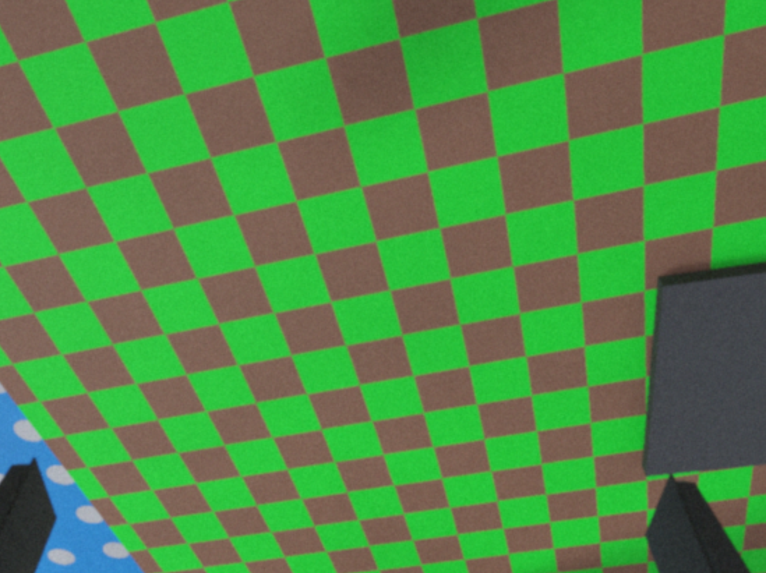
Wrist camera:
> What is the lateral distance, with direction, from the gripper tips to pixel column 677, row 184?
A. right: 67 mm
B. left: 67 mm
A.
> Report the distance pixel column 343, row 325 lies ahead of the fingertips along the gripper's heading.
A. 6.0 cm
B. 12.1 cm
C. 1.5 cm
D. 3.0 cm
A.
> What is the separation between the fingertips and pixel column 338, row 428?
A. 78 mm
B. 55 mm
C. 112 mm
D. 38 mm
A.
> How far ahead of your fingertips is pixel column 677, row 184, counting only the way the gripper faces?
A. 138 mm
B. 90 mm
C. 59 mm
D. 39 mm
C.
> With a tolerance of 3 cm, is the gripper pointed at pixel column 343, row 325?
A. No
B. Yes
B.
